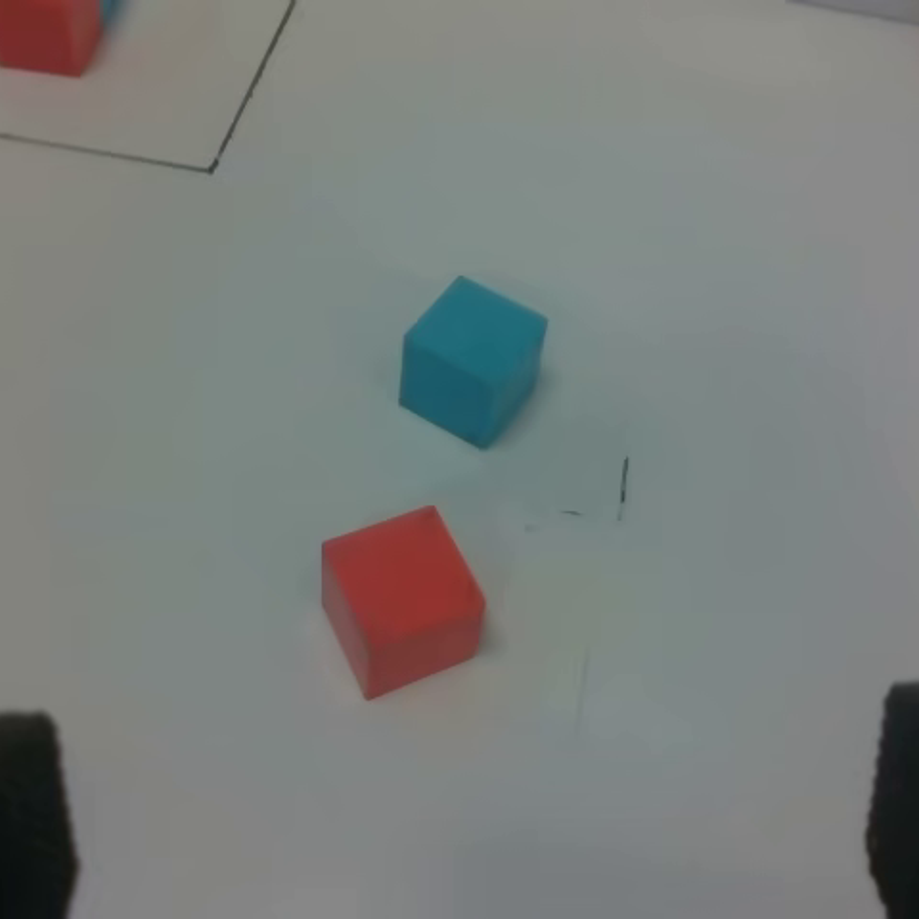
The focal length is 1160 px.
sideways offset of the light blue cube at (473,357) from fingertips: Right by 2.5 centimeters.
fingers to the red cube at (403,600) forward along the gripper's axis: 21.1 centimeters.
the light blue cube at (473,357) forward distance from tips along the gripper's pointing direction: 29.6 centimeters.
